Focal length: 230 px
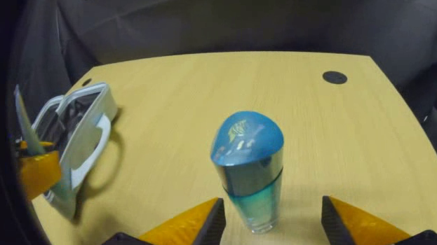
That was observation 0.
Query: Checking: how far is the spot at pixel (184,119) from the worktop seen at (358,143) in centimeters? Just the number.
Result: 28.7
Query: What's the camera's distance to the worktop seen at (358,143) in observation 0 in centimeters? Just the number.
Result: 27.5
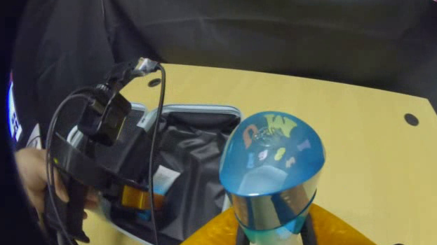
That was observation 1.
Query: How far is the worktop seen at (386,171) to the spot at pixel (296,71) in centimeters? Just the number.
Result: 46.9
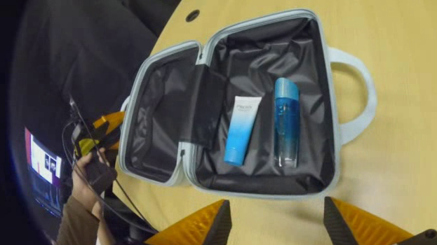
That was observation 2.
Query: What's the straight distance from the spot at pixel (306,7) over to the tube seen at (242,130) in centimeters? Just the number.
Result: 34.6
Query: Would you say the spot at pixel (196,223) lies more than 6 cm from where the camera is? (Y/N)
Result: Y
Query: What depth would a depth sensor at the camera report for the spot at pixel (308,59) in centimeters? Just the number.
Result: 35.2
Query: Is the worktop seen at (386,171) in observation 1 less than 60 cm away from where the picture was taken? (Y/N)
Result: Y
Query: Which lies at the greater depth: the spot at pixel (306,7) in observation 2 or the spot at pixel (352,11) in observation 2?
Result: spot at pixel (306,7) in observation 2
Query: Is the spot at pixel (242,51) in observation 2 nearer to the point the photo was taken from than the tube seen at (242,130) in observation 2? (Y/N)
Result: N
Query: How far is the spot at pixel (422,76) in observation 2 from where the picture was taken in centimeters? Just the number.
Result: 25.0
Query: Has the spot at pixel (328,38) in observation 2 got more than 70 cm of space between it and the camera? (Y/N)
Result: N
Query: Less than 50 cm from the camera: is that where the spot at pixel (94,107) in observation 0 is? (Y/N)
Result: Y
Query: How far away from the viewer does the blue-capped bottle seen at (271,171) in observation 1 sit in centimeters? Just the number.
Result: 7.5
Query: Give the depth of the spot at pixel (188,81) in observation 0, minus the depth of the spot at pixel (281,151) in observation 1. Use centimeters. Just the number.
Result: 41.5
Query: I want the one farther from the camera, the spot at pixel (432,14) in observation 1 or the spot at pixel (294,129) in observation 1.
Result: spot at pixel (432,14) in observation 1
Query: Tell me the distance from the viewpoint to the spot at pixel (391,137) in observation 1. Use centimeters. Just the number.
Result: 41.3
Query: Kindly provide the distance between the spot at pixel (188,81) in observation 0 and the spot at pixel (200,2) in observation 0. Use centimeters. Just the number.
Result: 27.1
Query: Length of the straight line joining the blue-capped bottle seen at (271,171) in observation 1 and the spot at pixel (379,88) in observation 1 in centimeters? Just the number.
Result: 73.3
